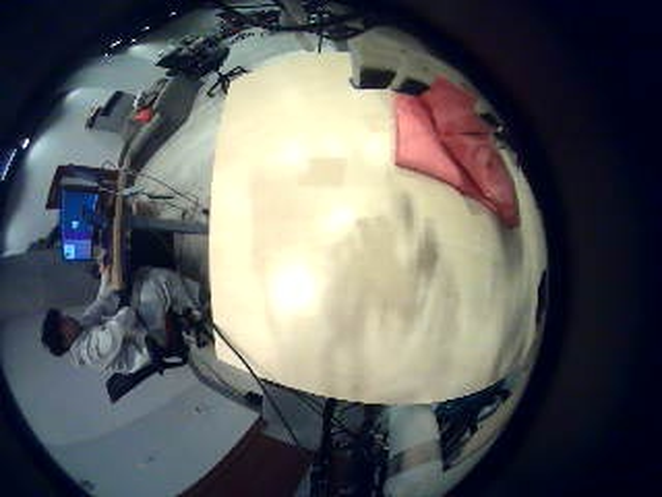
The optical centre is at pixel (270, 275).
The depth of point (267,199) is 23 cm.
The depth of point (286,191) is 21 cm.
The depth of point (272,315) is 24 cm.
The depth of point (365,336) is 18 cm.
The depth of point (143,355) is 70 cm.
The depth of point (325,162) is 18 cm.
